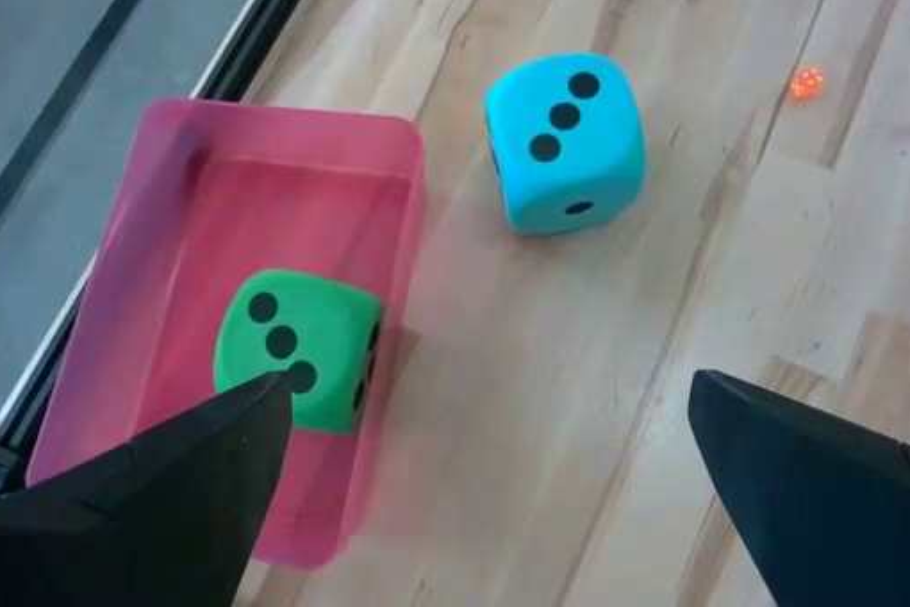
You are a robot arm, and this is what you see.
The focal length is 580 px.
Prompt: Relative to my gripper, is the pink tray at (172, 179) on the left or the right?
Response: left

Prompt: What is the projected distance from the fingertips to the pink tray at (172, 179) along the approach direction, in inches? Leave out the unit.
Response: 11.9

